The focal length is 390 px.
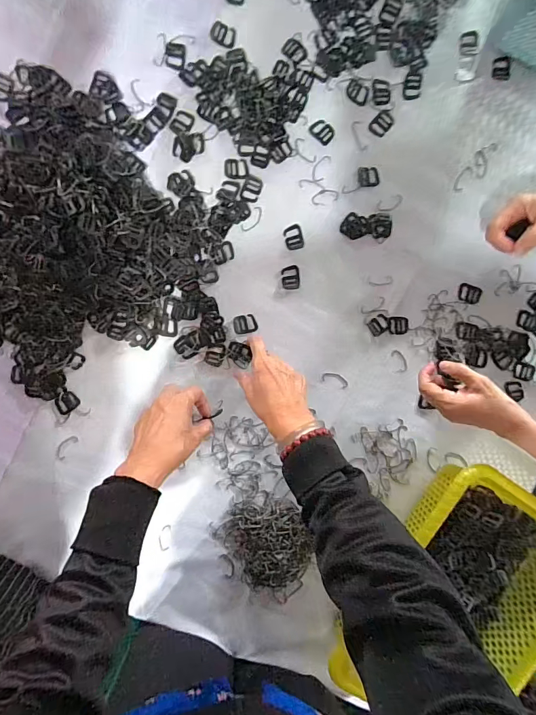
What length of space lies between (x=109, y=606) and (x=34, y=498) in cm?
29.6

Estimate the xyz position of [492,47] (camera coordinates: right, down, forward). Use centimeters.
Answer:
(30.9, -42.7, 54.1)

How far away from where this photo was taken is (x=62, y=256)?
19.77 inches

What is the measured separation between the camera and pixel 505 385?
1.945ft

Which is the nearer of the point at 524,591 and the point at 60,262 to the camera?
the point at 60,262

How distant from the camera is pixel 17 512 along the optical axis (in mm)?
555

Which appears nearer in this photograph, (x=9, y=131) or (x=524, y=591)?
(x=9, y=131)

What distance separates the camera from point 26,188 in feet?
1.644

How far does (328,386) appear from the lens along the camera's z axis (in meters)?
0.574

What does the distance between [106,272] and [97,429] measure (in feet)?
0.717

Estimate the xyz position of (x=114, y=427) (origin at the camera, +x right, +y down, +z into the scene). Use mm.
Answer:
(-218, 99, 555)

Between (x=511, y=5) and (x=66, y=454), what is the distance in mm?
813

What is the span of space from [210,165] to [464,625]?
56.7 cm

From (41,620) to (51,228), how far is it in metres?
0.422

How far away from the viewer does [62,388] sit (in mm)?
543

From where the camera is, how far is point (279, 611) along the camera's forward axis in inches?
23.66

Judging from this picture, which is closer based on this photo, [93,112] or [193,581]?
[93,112]

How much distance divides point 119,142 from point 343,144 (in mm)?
303

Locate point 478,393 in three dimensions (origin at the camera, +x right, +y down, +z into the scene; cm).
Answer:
(26.4, 4.5, 49.2)

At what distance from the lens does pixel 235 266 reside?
0.544 meters

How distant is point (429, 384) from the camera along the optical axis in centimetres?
51.4
